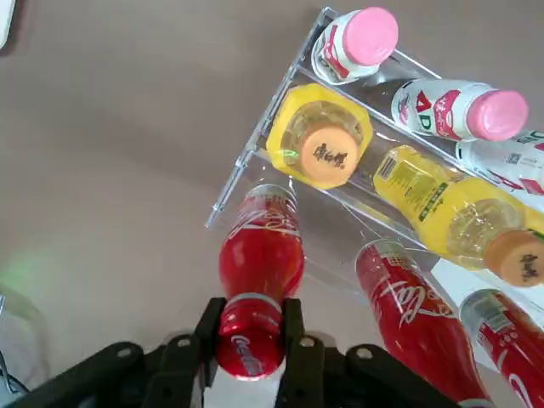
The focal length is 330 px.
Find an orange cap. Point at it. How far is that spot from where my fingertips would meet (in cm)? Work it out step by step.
Where the fingertips would meet: at (256, 315), depth: about 15.6 cm
Orange cap: at (514, 255), depth: about 18.1 cm
Forward = object depth - fingertip depth = 18.1 - 15.6 = 2.5 cm
Right of the fingertips: about 14.2 cm
Down from the fingertips: about -2.5 cm
Distance = sqrt(forward^2 + right^2 + down^2) = sqrt(2.5^2 + 14.2^2 + (-2.5)^2) = 14.6 cm
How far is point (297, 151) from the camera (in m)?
0.171
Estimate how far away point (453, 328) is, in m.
0.203
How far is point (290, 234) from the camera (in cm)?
19.0
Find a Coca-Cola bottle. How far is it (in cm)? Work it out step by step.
Location: (261, 258)
Edge pixels: (221, 280), (299, 282)
Apparent size = sqrt((299 - 221)^2 + (282 - 280)^2) = 78 px
Real size: about 4.1 cm
Distance = focal length * real size / apparent size = 330 * 4.1 / 78 = 17.3 cm
